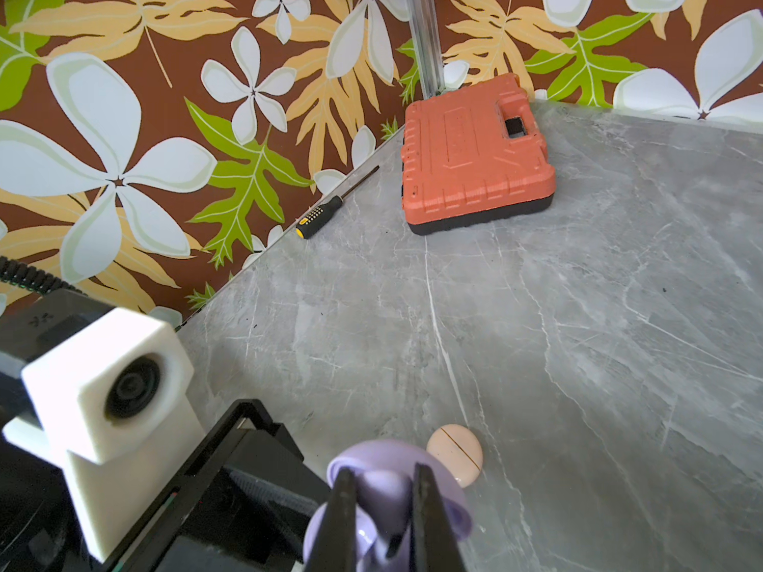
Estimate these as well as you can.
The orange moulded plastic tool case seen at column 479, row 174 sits 44.3 centimetres from the camera.
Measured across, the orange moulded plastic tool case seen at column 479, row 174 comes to 18.6 centimetres.
